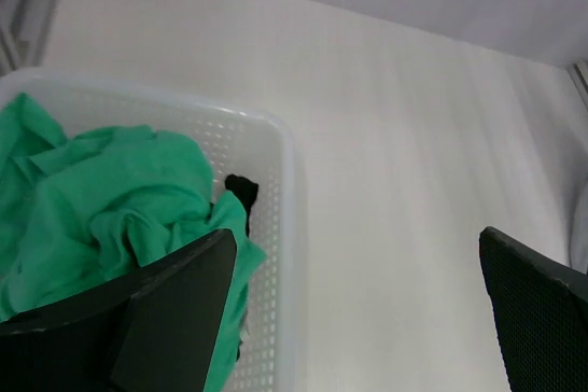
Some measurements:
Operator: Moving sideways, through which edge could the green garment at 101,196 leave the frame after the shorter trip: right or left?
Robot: left
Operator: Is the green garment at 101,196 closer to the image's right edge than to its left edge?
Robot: no
